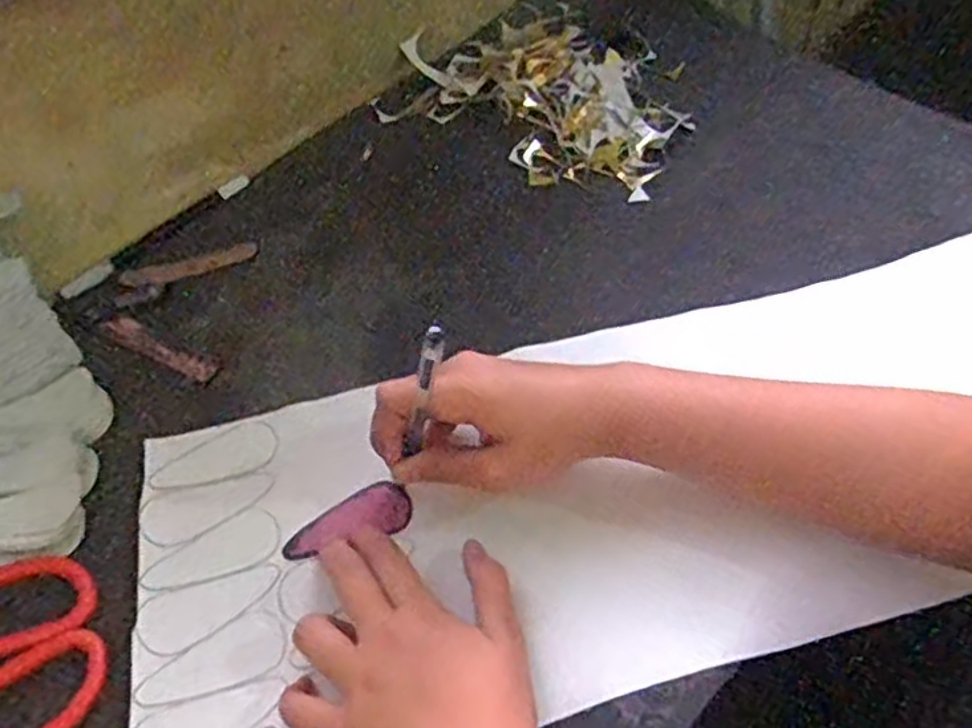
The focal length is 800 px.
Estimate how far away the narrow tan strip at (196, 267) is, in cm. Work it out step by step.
Endpoints: (119, 283), (258, 249)
Real span ≈ 9.7 cm
Span in pixels = √((258 − 119)² + (283 − 249)²) = 143 px
Depth = focal length × real span / span in pixels = 800 × 9.7 / 143 = 54.3 cm
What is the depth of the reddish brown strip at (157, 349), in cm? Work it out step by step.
Endpoints: (104, 321), (212, 379)
Real span ≈ 7.7 cm
Span in pixels = √((212 − 104)² + (379 − 321)²) = 123 px
Depth = focal length × real span / span in pixels = 800 × 7.7 / 123 = 50.1 cm
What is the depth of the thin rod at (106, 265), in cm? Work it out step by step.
Endpoints: (60, 297), (249, 176)
Real span ≈ 15.6 cm
Span in pixels = √((249 − 60)² + (297 − 176)²) = 224 px
Depth = focal length × real span / span in pixels = 800 × 15.6 / 224 = 55.7 cm
